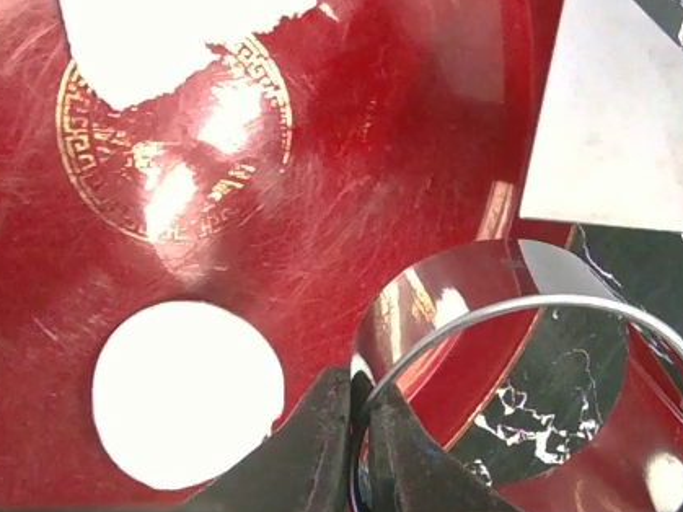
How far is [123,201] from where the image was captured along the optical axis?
0.209m

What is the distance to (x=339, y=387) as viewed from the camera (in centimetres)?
13.1

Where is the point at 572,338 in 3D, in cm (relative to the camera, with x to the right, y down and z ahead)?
(11.1, 4.0, 33.1)

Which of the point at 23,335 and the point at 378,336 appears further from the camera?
the point at 23,335

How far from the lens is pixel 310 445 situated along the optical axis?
100 millimetres

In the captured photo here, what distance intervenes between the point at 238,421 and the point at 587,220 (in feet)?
0.442

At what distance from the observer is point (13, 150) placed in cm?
19.2

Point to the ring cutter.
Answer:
(442,299)

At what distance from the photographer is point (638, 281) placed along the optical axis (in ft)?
1.134

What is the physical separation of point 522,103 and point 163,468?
0.619ft

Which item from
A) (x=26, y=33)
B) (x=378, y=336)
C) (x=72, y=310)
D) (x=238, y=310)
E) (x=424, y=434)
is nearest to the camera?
(x=424, y=434)

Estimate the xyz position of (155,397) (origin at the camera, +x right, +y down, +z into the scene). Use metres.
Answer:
(-0.060, 0.046, 0.228)

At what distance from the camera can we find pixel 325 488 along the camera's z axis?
85mm

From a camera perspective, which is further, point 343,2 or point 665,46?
point 343,2

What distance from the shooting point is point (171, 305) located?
0.223 meters

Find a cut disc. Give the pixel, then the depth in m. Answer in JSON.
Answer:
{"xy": [186, 397], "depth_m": 0.233}

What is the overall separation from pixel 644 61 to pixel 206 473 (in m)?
0.192

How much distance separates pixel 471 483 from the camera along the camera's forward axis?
0.086m

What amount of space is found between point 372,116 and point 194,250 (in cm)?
7.5
